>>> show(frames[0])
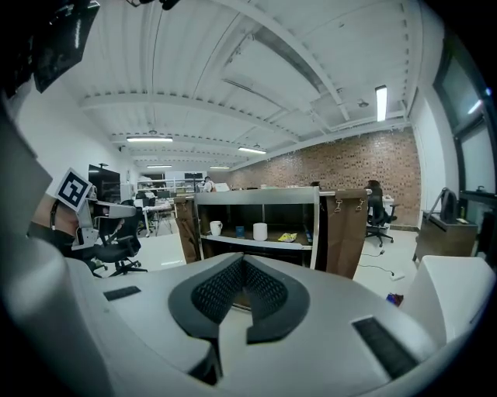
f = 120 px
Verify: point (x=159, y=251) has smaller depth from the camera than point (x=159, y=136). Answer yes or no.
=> Yes.
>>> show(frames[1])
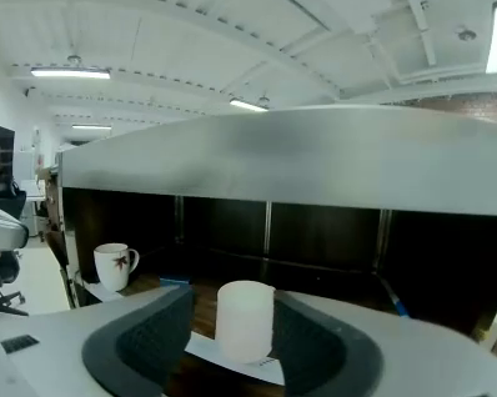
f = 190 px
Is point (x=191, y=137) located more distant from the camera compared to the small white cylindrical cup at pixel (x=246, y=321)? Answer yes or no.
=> No.
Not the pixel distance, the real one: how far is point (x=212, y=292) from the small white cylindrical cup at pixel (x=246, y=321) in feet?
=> I get 0.7 ft.
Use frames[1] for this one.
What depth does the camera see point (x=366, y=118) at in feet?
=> Somewhere near 0.4 ft.
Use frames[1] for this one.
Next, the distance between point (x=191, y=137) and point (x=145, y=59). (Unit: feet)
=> Around 10.5 ft.
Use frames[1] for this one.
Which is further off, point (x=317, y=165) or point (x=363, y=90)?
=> Point (x=363, y=90) is more distant.
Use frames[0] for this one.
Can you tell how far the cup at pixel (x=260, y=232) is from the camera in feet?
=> About 2.2 ft.
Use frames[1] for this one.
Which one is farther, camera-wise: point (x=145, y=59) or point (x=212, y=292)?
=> The more distant is point (x=145, y=59).
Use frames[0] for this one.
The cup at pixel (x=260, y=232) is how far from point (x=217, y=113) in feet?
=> Roughly 8.0 ft in a straight line.
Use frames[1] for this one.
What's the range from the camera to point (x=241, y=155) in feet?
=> About 0.5 ft from the camera.
